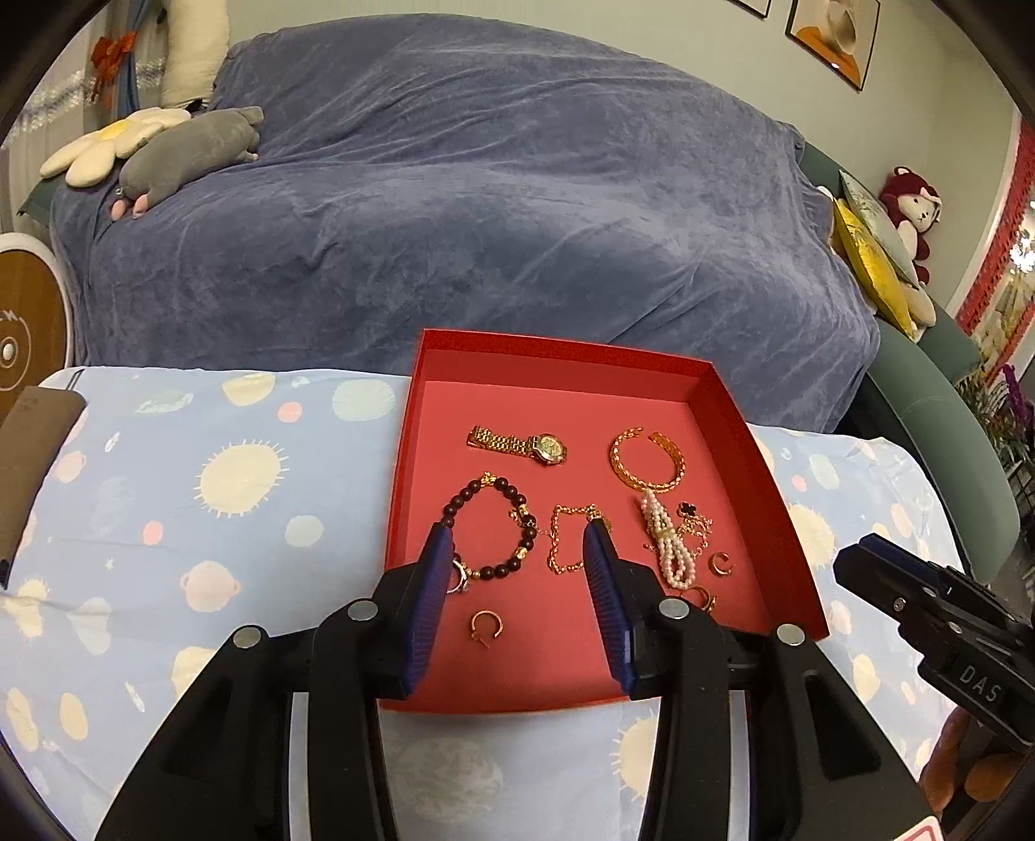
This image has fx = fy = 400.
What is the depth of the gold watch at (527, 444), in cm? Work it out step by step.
Actual size: about 6.7 cm
Opposite edges: (471, 430), (566, 454)
Size in pixels = sqrt((566 - 471)^2 + (454 - 430)^2) = 98 px
Distance from the camera = focal length * actual size / size in pixels = 400 * 6.7 / 98 = 27.3 cm
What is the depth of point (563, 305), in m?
0.683
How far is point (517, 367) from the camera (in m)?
0.306
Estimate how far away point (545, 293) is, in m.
0.669
